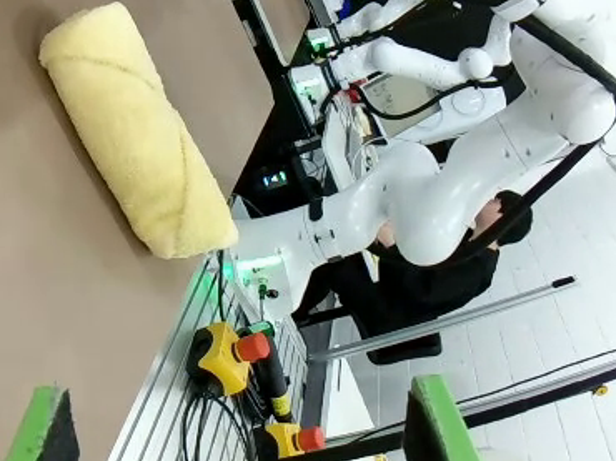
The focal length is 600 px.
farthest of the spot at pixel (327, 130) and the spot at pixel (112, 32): The spot at pixel (327, 130)
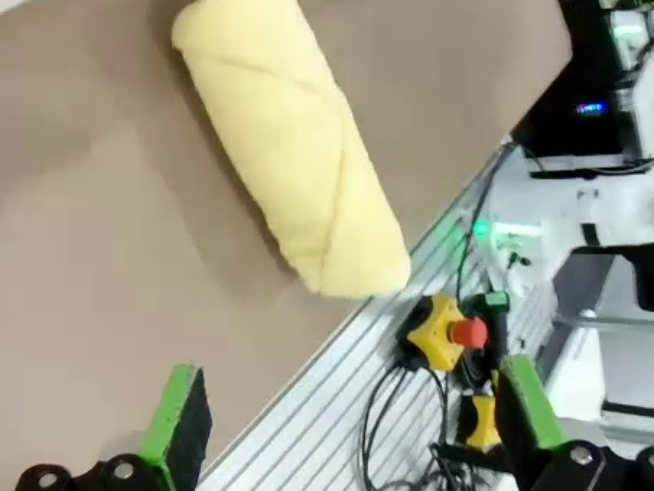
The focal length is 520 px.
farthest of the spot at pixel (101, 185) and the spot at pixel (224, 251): The spot at pixel (224, 251)
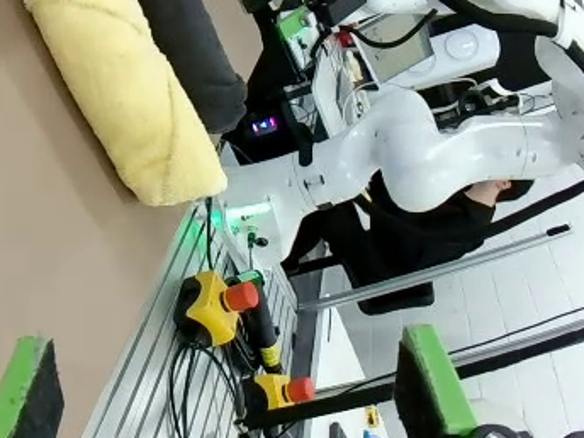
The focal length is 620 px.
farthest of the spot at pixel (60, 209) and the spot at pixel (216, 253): The spot at pixel (216, 253)
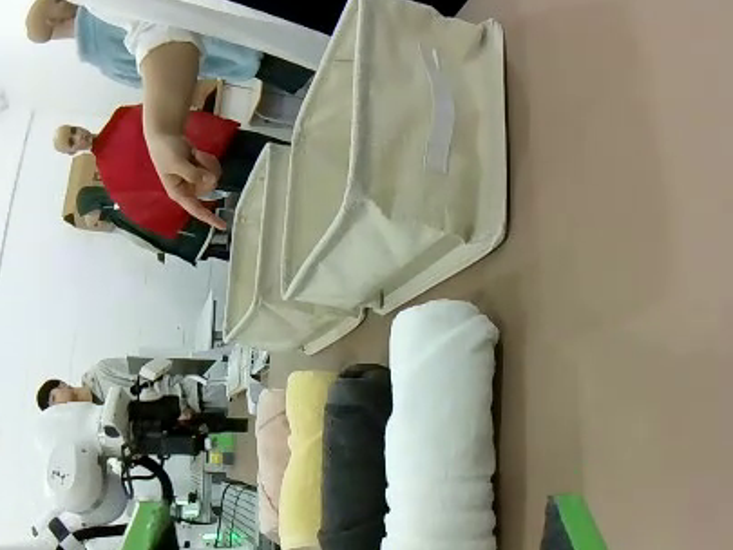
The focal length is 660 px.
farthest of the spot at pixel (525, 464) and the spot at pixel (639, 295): The spot at pixel (525, 464)
